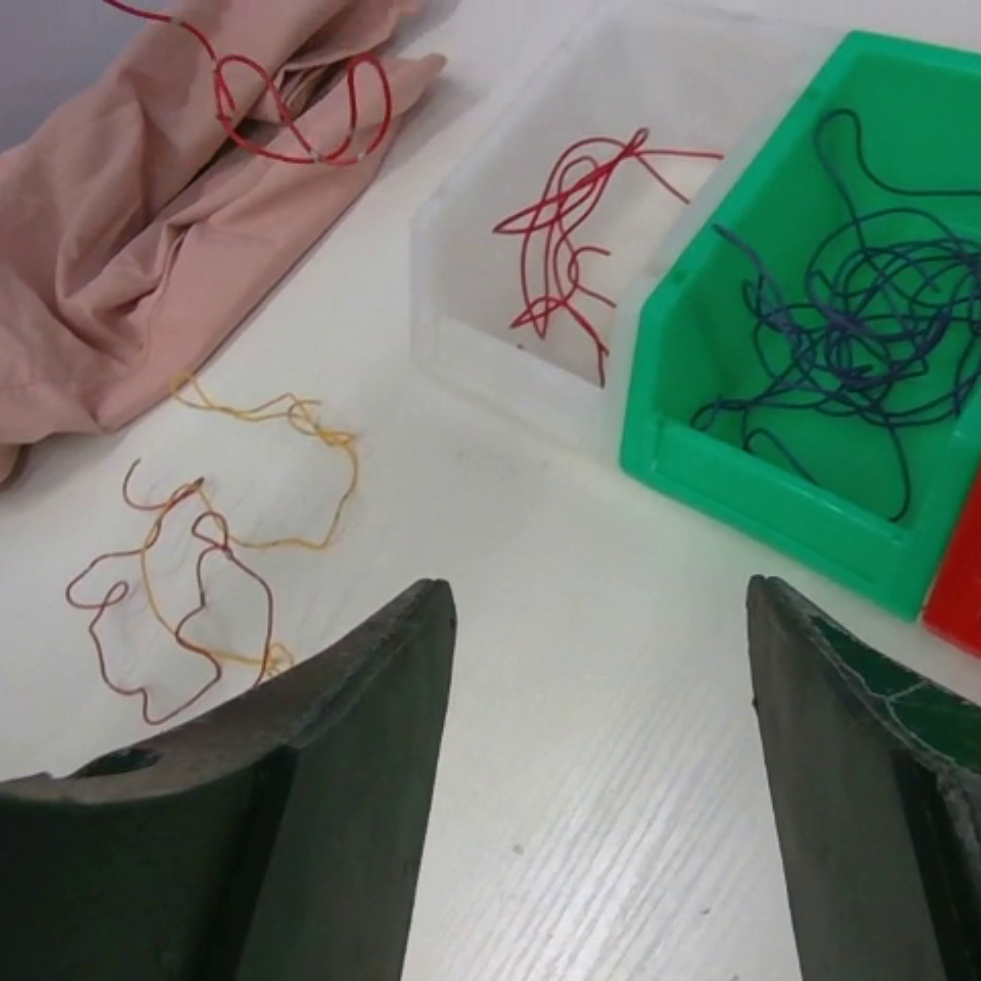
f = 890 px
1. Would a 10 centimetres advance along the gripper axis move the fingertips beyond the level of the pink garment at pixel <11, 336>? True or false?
False.
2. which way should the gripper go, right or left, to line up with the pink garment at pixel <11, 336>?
left
